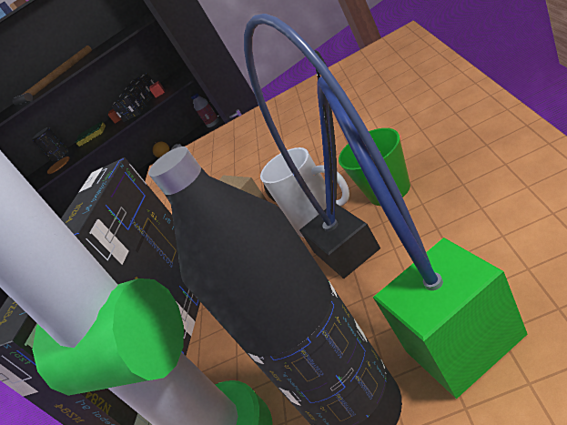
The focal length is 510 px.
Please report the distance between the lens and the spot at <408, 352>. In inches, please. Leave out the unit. 19.6
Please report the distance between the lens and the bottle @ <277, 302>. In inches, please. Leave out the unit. 13.8
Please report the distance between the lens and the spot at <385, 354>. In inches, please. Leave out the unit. 20.4
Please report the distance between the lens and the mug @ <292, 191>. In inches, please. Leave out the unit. 26.8
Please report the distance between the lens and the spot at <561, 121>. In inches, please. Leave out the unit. 69.9
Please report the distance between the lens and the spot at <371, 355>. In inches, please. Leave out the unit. 17.1
